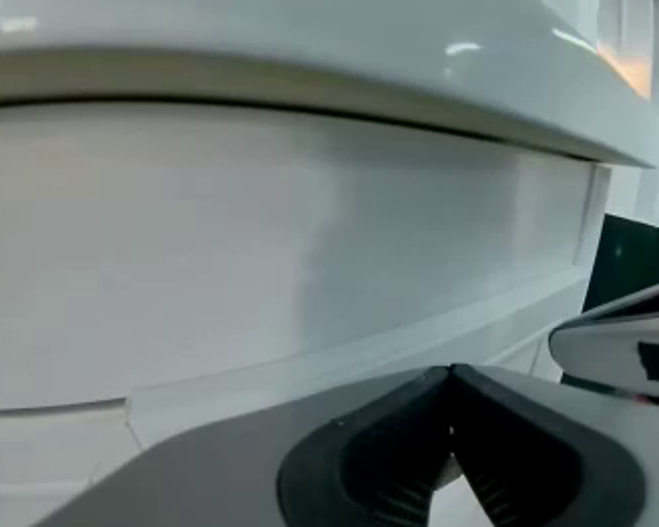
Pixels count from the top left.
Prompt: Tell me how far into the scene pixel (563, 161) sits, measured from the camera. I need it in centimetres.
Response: 15 cm

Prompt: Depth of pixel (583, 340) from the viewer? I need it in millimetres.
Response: 117 mm

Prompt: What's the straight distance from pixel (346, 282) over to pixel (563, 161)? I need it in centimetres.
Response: 16 cm

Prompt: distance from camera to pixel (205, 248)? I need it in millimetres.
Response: 113 mm

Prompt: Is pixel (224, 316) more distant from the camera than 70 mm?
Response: yes

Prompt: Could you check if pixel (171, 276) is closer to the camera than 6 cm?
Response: no

